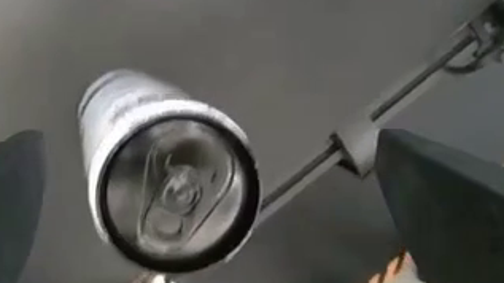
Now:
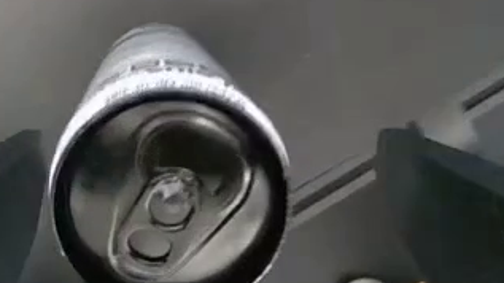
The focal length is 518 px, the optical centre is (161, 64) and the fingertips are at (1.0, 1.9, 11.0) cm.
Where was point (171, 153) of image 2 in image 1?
[178, 158]
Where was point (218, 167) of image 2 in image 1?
[212, 166]
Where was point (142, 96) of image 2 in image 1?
[157, 118]
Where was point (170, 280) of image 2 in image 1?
[180, 251]
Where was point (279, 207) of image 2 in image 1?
[252, 196]
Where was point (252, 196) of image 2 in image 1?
[235, 186]
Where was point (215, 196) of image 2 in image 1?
[209, 186]
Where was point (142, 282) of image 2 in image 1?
[160, 253]
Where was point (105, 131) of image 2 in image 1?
[134, 147]
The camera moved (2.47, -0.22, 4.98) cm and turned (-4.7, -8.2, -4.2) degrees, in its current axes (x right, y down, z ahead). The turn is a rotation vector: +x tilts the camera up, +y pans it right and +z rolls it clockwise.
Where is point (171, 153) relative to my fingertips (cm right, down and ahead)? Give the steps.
In image 1: (178, 158)
Lens distortion: small
With the camera's turn undone = (178, 158) rotated by (4.7, 8.2, 4.2) degrees = (247, 119)
Shift in x = 247 − 171 = 76 px
Pixels from centre = 247 − 161 = 86 px
Depth = (focal length × move right − pixels from centre × move ahead) / shift = (518 × 2.47 − 86 × 4.98) / 76 = (1279.46 − 428.28) / 76 = 851.18 / 76 = 11.2 cm
Right of the camera = (x − centre x) × depth / focal length = (171 − 161) × 11.2 / 518 = 0.2 cm
Down from the camera = (y − centre y) × depth / focal length = (153 − 64) × 11.2 / 518 = 1.9 cm
Offset = (right, down, depth) − fingertips = (0.2, 1.9, 11.2) − (1.0, 1.9, 11.0) = (-0.8, 0.0, 0.2) cm
Between the fingers? yes
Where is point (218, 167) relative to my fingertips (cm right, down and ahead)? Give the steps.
In image 1: (212, 166)
Lens distortion: small
With the camera's turn undone = (212, 166) rotated by (4.7, 8.2, 4.2) degrees = (281, 131)
Shift in x = 281 − 218 = 63 px
Pixels from centre = 281 − 161 = 120 px
Depth = (focal length × move right − pixels from centre × move ahead) / shift = (518 × 2.47 − 120 × 4.98) / 63 = (1279.46 − 597.6) / 63 = 681.86 / 63 = 10.8 cm
Right of the camera = (x − centre x) × depth / focal length = (218 − 161) × 10.8 / 518 = 1.2 cm
Down from the camera = (y − centre y) × depth / focal length = (167 − 64) × 10.8 / 518 = 2.1 cm
Offset = (right, down, depth) − fingertips = (1.2, 2.1, 10.8) − (1.0, 1.9, 11.0) = (0.2, 0.2, -0.2) cm
Between the fingers? yes
